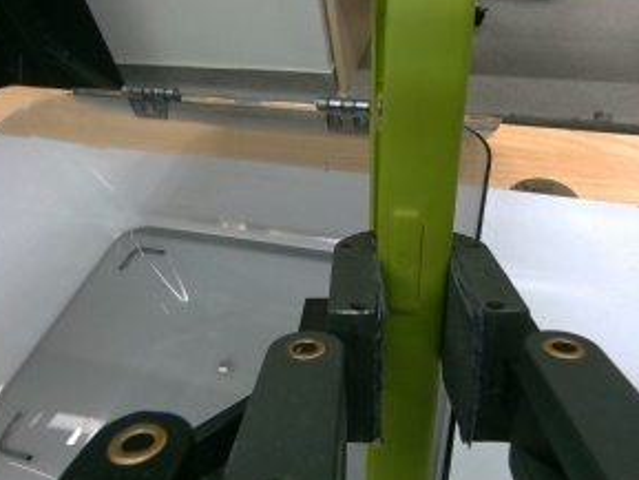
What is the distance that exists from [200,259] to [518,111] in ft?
4.156

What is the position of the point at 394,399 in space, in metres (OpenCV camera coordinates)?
(0.016, 0.034, 0.101)

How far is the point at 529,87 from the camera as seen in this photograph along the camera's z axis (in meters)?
1.393

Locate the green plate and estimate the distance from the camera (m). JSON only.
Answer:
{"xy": [418, 144], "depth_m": 0.083}

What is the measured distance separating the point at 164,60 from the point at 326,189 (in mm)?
1507

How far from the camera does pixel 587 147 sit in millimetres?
341

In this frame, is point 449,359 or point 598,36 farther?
point 598,36

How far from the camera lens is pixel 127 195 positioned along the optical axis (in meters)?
0.328

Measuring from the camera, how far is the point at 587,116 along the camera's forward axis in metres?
1.271

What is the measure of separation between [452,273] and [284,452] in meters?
0.049

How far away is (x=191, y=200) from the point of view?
0.338 m

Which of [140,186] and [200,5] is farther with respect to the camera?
[200,5]

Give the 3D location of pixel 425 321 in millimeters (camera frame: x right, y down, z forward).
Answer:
(21, 16, 92)

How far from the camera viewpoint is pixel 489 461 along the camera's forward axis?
0.648ft

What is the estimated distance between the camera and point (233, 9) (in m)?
1.402

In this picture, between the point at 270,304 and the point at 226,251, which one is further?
the point at 226,251

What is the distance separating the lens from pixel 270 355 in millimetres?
70
